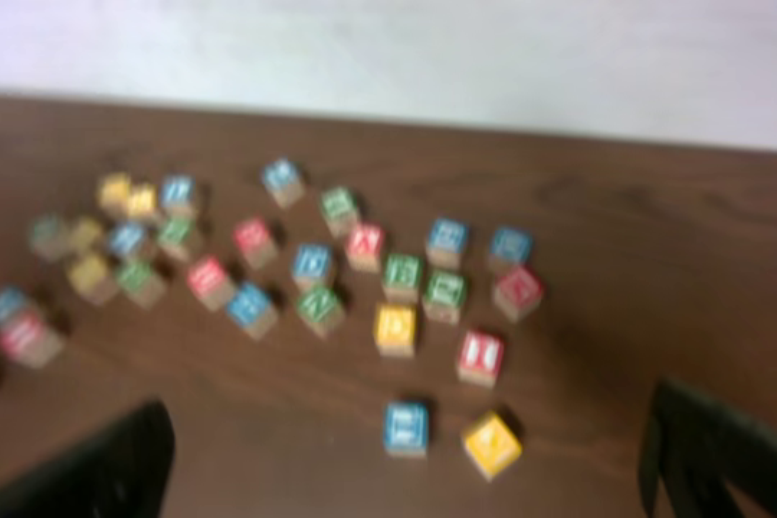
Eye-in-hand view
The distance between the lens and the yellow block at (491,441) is 34.2 centimeters.
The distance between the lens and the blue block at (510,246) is 42.4 centimeters.
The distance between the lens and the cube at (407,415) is 35.7 centimeters.
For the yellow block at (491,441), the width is 3.4 centimeters.
